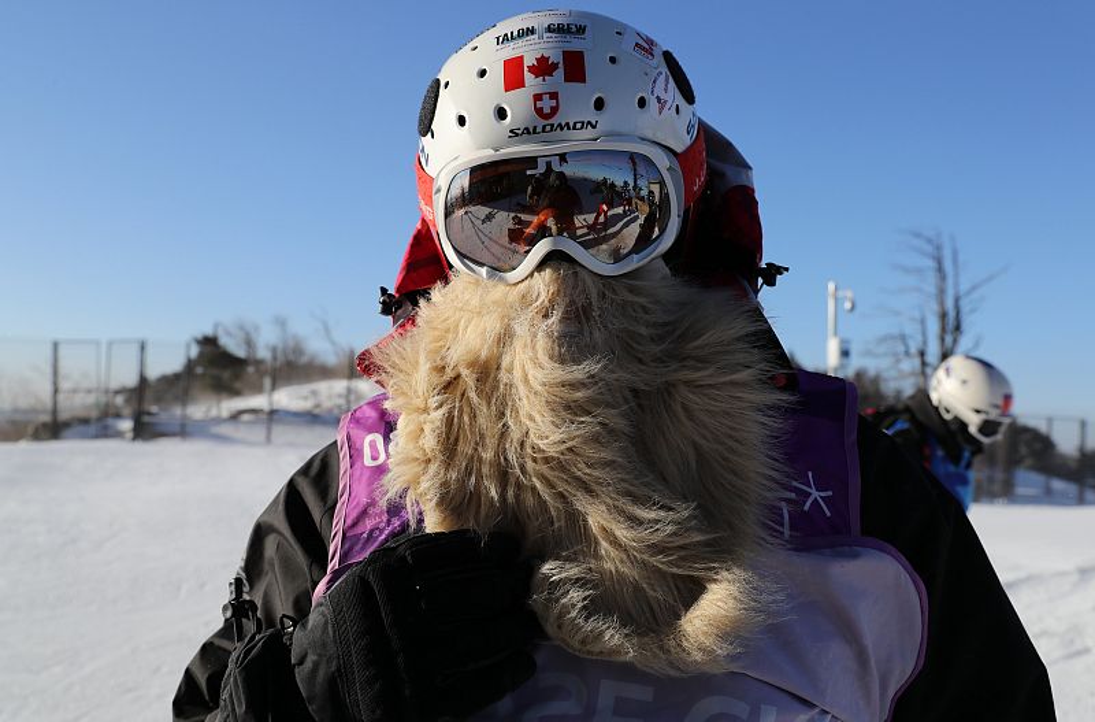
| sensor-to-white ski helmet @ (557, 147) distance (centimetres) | 96.2 |
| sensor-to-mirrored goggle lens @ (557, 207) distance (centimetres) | 94.7 |
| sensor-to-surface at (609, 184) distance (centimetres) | 97.3 |
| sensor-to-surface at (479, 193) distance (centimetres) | 97.7 |
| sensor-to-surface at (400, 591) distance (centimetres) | 81.3 |
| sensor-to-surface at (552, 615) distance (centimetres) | 82.4 |
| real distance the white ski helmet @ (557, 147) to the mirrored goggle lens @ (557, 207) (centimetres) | 5.0 |
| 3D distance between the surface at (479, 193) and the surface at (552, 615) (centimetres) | 33.7 |
